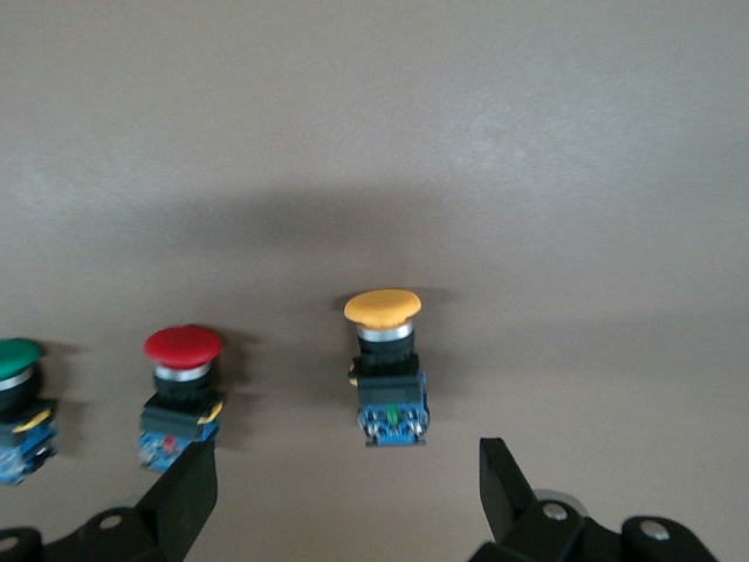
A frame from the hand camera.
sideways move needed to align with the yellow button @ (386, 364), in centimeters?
Right: 1.6 cm
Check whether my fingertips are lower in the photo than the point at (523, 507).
No
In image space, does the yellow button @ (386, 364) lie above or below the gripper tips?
Above
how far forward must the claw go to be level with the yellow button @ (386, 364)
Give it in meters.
About 0.068 m
